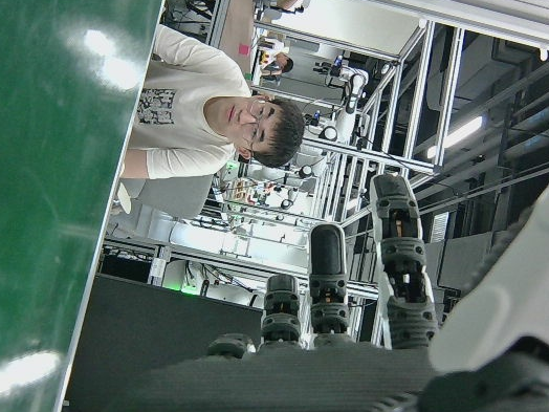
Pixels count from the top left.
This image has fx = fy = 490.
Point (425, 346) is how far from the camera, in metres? I'd say 0.177 metres.
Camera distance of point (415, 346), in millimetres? I'd say 176 millimetres.
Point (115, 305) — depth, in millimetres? Close to 596 millimetres.
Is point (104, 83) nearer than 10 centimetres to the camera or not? no
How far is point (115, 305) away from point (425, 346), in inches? Looks like 19.4 inches.
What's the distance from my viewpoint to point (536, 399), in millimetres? 75 millimetres from the camera.
